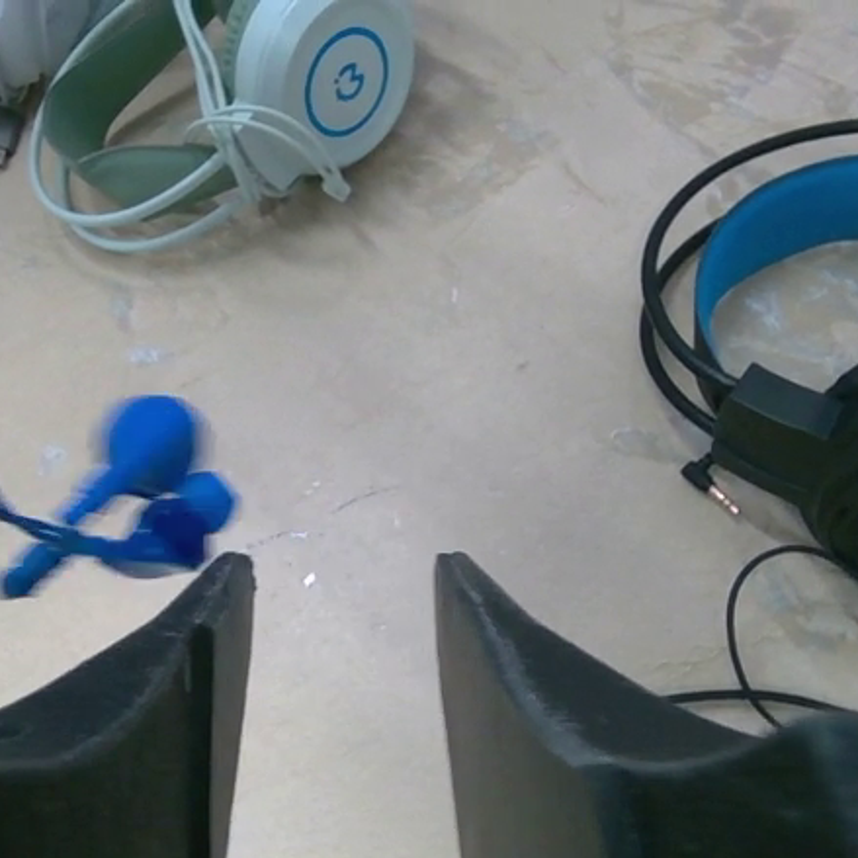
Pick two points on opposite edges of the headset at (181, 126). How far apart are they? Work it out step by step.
True size ≈ 19.5 cm
Edges: (38, 126), (393, 126)
Size in pixels = 393 − 38 = 355 px
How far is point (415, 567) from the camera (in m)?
0.357
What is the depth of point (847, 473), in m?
0.269
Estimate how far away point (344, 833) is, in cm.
31.7
